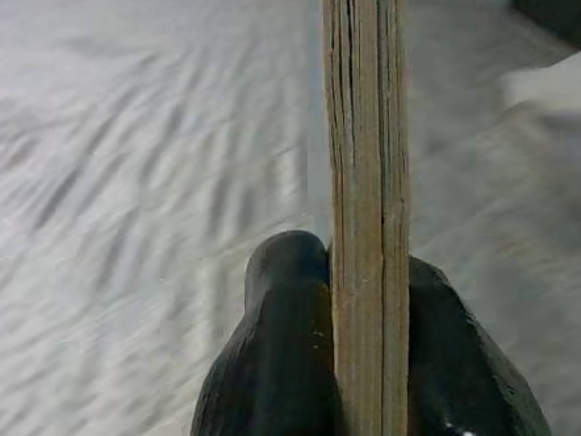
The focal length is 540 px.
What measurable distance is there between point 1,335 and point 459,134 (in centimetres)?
55.7

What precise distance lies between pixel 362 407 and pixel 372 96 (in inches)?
1.48

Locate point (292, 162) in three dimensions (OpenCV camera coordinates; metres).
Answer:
(0.002, -0.060, 0.578)

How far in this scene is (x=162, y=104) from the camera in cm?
68.5

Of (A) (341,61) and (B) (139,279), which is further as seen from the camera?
(B) (139,279)

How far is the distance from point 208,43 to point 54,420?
0.733 meters

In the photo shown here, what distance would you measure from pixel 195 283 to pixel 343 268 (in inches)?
13.79

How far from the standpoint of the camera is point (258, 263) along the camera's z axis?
9.5 cm

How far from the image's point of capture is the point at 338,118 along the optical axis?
0.067 metres

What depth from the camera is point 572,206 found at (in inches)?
21.40

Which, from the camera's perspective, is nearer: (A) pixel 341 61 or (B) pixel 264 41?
(A) pixel 341 61

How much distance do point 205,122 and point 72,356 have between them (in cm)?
37.0

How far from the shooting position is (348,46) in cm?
6.8

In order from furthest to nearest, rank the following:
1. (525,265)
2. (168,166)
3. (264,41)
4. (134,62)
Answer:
(264,41), (134,62), (168,166), (525,265)

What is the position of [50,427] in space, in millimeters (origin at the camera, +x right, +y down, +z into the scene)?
(-132, 115, 294)

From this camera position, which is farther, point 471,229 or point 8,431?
point 471,229

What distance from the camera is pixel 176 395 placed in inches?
12.42

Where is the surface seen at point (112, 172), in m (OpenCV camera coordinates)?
(-0.175, -0.045, 0.533)

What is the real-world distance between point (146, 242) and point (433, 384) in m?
0.405

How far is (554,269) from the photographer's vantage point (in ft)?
1.488

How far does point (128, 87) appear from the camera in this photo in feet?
2.377

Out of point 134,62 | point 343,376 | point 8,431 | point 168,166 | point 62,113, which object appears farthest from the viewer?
point 134,62

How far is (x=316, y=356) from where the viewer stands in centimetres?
6.2
